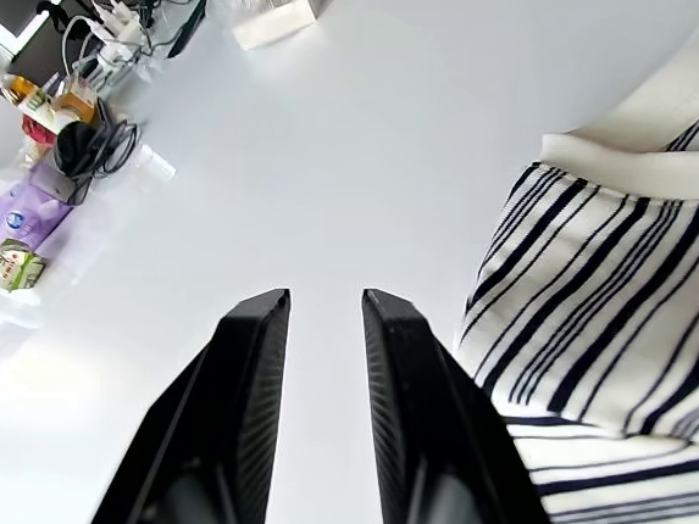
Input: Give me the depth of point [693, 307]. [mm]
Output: It's 107 millimeters away.
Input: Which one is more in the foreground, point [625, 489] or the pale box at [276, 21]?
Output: Point [625, 489] is nearer the lens.
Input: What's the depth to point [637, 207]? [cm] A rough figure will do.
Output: Roughly 14 centimeters from the viewpoint.
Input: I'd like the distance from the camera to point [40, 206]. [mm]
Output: It's 541 millimeters away.
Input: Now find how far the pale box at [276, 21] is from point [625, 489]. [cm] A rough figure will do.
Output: Roughly 44 centimeters.
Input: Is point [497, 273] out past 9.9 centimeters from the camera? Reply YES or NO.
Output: YES
